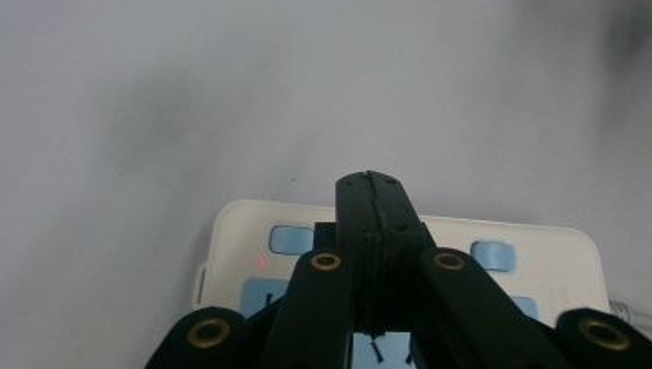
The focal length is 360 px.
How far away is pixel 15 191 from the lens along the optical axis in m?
0.18

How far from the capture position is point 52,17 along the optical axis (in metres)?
0.21

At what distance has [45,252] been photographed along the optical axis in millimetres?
168

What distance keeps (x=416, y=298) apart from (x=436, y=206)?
0.12 m

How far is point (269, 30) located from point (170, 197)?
0.374 feet

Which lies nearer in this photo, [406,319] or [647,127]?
[406,319]

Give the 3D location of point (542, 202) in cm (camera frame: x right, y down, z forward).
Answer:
(11.8, 1.0, 19.3)

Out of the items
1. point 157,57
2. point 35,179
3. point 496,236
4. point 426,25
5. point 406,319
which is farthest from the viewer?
point 426,25

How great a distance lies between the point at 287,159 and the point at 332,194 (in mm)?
30

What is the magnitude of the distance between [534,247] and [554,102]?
110 millimetres

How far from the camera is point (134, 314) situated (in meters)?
0.16

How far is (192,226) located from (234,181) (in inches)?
1.17

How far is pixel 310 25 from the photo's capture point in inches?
8.67

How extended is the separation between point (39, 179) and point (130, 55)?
8.1 centimetres

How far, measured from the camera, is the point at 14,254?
0.547ft

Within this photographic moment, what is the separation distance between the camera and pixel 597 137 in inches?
8.24

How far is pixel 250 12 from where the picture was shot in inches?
8.67

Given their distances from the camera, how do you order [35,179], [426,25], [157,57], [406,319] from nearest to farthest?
[406,319], [35,179], [157,57], [426,25]

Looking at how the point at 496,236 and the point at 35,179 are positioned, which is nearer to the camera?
the point at 496,236

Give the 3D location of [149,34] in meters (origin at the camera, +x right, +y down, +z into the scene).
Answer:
(-0.103, -0.088, 0.210)

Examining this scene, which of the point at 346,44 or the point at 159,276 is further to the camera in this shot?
the point at 346,44

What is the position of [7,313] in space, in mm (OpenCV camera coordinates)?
(-138, 56, 159)

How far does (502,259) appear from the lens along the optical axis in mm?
151
